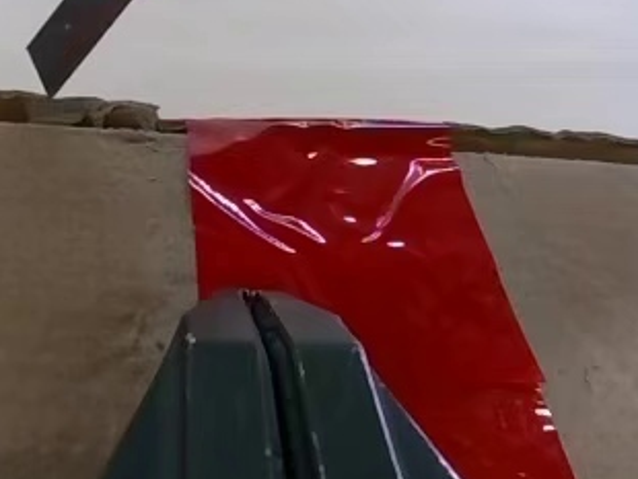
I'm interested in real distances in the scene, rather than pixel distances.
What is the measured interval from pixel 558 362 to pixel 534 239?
0.025 meters

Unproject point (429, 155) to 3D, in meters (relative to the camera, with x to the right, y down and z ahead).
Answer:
(0.019, -0.015, 0.146)

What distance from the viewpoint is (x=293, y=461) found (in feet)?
0.210

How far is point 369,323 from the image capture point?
115 millimetres

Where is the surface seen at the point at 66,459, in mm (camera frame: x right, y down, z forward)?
(-29, 25, 89)

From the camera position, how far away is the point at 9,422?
9.0 centimetres

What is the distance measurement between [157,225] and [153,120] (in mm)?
25

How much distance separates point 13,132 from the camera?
126 mm

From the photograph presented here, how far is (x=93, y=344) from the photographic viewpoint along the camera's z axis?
0.101 meters

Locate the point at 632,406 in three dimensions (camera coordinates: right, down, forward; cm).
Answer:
(4.3, 2.3, 11.8)

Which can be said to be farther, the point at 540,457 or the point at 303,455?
the point at 540,457

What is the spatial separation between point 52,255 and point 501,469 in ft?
0.213

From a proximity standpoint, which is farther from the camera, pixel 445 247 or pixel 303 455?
pixel 445 247

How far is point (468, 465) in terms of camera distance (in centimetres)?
10.3

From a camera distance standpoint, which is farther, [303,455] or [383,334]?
[383,334]

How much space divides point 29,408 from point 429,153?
3.28 inches

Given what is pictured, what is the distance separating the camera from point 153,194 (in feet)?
0.401

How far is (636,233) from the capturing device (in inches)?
5.73

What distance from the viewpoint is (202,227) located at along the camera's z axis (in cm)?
11.9
